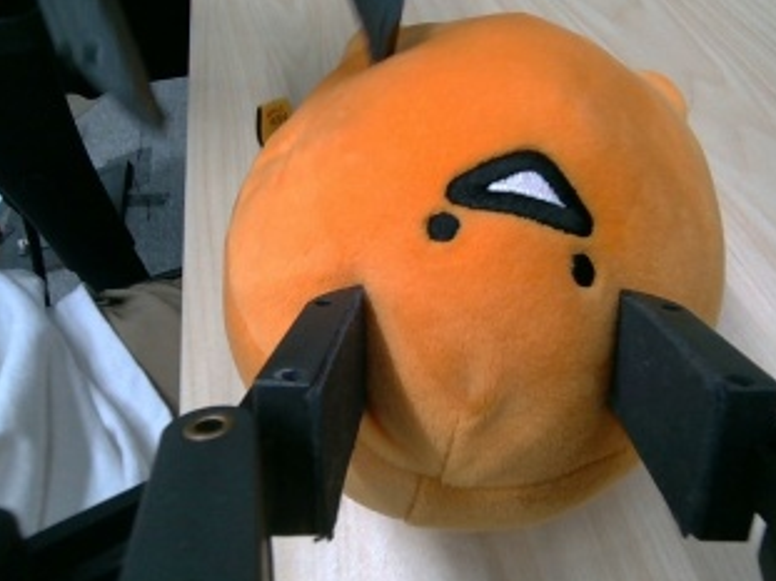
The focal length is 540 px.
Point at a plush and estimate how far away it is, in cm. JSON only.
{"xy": [477, 183], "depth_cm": 9.5}
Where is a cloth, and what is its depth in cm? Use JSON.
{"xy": [38, 412], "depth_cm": 25.5}
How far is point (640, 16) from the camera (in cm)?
28.8
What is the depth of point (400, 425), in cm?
9.2
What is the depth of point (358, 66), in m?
0.129
